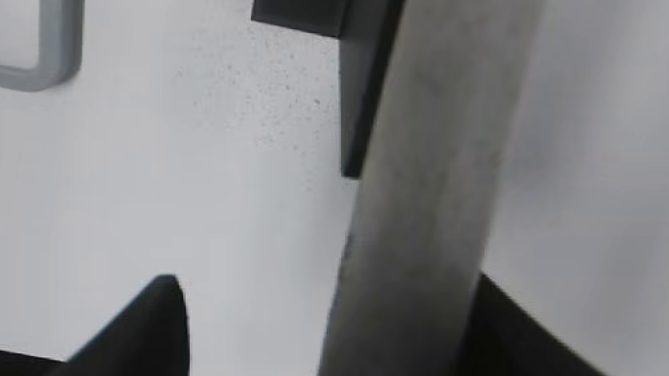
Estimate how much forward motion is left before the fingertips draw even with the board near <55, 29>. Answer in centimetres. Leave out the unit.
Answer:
12.2
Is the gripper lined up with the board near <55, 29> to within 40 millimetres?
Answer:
No.
